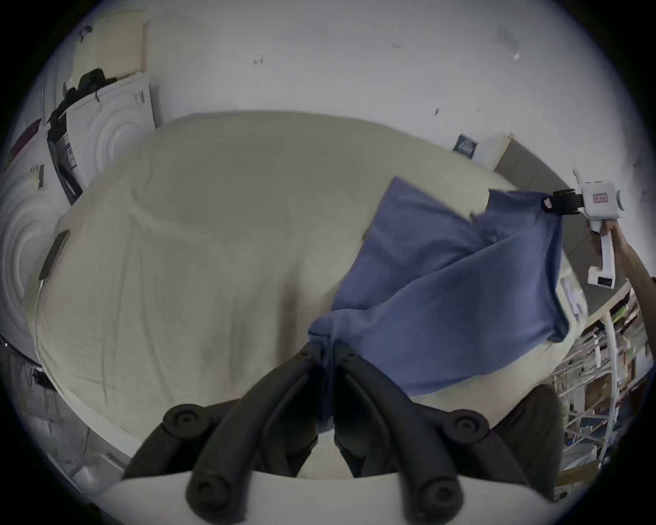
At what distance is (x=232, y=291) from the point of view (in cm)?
18.7

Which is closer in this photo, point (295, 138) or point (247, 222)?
point (247, 222)

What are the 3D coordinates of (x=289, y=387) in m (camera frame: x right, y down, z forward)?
(-0.016, 0.050, 0.068)

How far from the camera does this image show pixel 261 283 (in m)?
0.199

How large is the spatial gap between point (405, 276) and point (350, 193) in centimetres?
17.6

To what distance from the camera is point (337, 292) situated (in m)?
0.209

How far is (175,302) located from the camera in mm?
166

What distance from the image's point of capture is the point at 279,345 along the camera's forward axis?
16.7cm

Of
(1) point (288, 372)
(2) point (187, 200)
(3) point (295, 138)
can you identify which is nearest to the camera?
(1) point (288, 372)

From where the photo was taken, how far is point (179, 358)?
0.136 metres

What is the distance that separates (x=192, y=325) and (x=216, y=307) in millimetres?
33

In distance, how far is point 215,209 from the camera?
24.9 centimetres

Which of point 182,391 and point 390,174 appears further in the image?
point 390,174

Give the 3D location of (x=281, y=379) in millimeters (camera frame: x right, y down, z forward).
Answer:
(-20, 49, 71)

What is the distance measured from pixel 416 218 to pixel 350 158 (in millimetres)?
238

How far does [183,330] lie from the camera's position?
15.2 cm

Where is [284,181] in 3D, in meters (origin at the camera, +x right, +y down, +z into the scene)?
(-0.077, -0.143, 0.313)

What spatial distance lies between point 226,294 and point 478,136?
60.32 inches

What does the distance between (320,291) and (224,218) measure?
6.64 inches

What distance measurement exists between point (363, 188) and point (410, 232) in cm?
12.9

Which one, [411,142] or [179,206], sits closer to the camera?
[179,206]

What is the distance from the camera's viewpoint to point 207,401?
12.2 cm

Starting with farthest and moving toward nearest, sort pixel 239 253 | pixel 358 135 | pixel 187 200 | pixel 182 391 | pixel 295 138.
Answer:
pixel 358 135
pixel 295 138
pixel 187 200
pixel 239 253
pixel 182 391
